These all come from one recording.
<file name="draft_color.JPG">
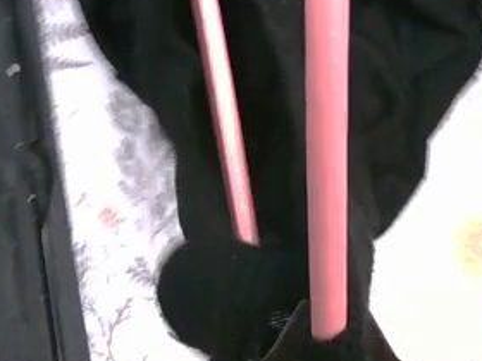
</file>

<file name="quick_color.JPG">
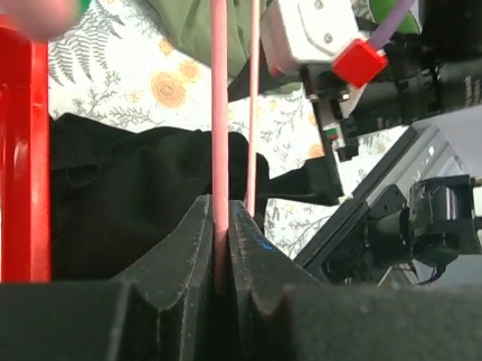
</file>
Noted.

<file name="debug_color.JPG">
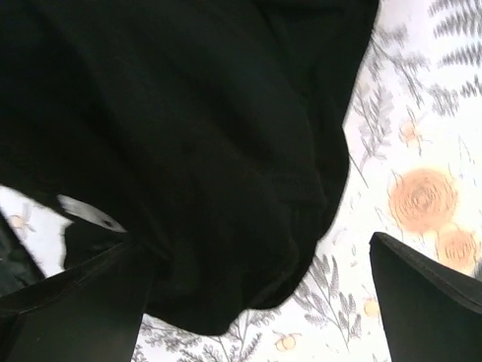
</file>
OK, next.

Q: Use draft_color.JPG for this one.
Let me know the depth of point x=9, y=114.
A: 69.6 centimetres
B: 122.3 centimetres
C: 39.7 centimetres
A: C
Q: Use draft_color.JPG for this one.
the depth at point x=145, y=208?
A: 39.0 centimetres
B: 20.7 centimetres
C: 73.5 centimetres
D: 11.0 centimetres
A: A
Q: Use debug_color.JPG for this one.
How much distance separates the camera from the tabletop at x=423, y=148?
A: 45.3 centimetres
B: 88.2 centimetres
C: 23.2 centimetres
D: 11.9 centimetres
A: C
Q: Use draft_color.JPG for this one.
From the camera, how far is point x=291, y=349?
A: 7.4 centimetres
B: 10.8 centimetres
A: B
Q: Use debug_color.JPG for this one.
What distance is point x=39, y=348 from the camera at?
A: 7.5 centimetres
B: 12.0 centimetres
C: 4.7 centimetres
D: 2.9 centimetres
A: A
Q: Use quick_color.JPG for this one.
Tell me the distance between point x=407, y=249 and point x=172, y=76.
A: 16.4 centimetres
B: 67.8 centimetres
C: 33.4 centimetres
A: C
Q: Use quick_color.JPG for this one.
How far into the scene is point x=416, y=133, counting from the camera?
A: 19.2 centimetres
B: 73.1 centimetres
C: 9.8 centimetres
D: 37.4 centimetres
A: B
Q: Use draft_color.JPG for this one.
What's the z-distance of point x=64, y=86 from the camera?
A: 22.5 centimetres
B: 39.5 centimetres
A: B
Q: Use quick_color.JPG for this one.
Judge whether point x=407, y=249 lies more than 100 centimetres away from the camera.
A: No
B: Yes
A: A
